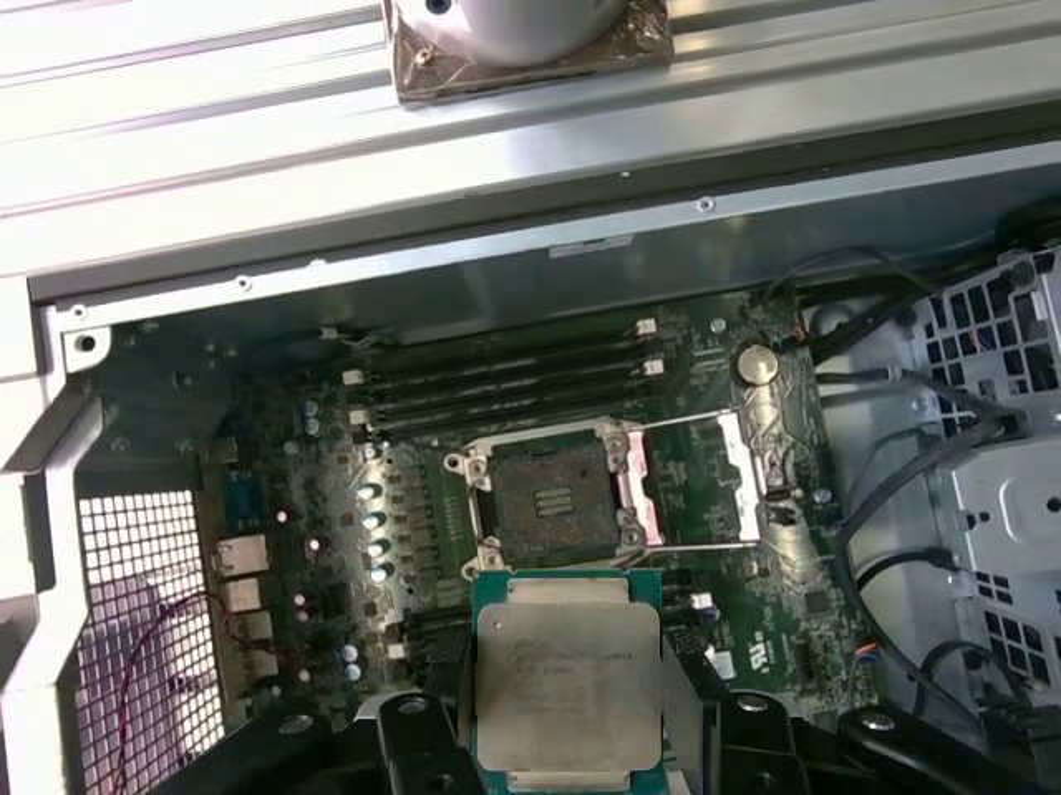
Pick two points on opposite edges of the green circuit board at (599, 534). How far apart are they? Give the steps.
True span ≈ 28.7 cm
Endpoints: (262, 584), (836, 500)
Span in the image = √((836 − 262)² + (584 − 500)²) = 580 px
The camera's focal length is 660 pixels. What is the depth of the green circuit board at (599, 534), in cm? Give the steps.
Depth = focal length × true span ÷ span in the image = 660 × 28.7 ÷ 580 = 32.7 cm
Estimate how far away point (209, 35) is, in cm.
35.6
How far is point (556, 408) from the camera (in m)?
0.336
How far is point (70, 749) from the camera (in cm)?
19.3
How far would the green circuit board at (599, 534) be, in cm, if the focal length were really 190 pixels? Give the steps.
Depth = focal length × true span ÷ span in the image = 190 × 28.7 ÷ 580 = 9.4 cm
